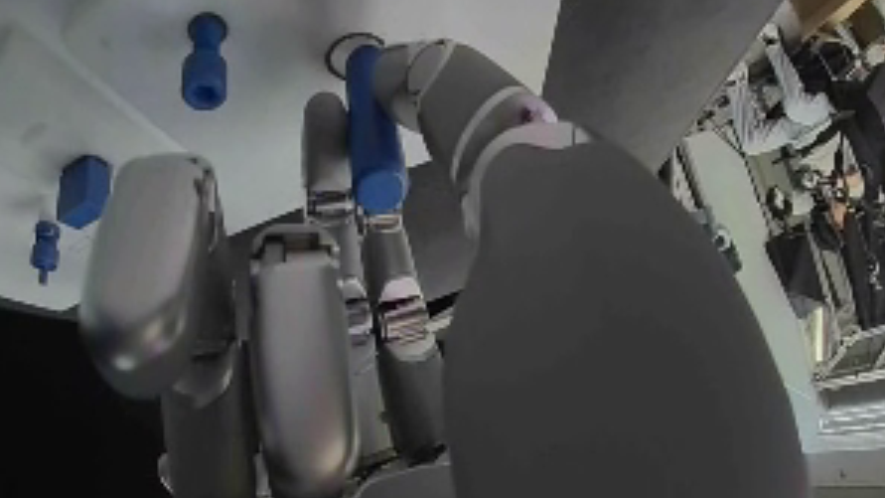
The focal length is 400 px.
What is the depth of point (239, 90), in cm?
12.7
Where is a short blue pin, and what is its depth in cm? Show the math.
Position in the image: (210, 61)
Edge pixels: (205, 13), (205, 111)
Apparent span = 111 - 13 = 98 px
True span ~ 2.3 cm
Depth = focal length * true span / apparent span = 400 * 2.3 / 98 = 9.4 cm
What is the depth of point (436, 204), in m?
0.309
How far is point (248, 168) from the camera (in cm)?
17.2
